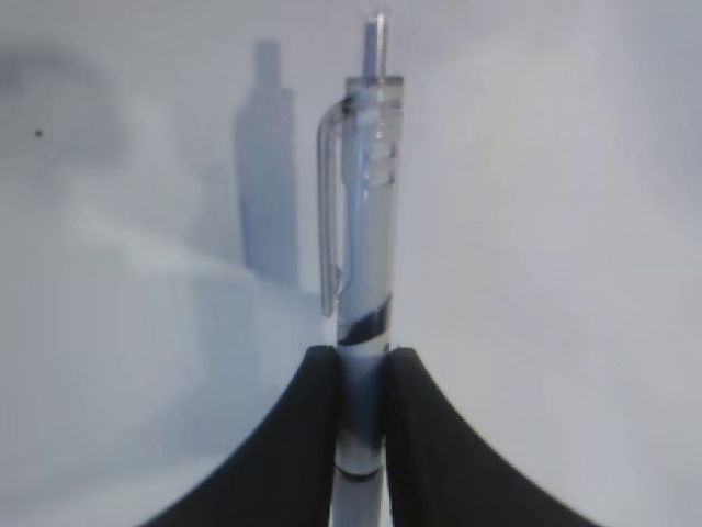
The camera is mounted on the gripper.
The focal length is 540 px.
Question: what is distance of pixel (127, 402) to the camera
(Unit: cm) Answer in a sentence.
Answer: From the viewpoint of this photo, pixel (127, 402) is 16.5 centimeters away.

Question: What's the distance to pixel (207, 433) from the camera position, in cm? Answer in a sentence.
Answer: In camera coordinates, pixel (207, 433) has a depth of 17.0 centimeters.

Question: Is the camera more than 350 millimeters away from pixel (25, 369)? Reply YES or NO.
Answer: NO

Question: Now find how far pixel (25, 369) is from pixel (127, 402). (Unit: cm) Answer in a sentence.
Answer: Between pixel (127, 402) and pixel (25, 369), the distance is 3.0 centimeters.

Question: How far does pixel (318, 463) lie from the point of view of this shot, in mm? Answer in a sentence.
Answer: The distance between the lens and pixel (318, 463) is 79 millimeters.

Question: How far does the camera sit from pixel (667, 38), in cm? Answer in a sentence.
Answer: In this image, the depth of pixel (667, 38) is roughly 15.3 centimeters.

